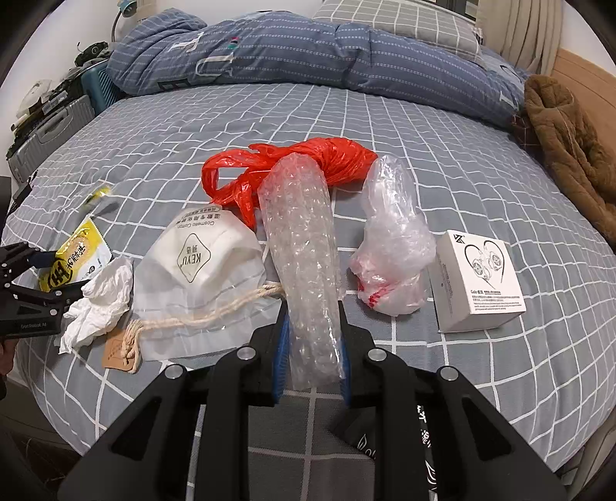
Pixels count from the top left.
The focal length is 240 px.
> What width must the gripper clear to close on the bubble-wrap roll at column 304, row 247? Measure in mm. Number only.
31
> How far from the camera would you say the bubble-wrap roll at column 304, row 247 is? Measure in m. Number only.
0.12
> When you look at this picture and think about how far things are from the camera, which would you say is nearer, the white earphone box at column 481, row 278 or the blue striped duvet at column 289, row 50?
white earphone box
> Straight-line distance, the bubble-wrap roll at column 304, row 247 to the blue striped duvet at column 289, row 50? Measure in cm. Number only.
66
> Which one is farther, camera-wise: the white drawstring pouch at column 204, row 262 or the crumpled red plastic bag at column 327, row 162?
crumpled red plastic bag
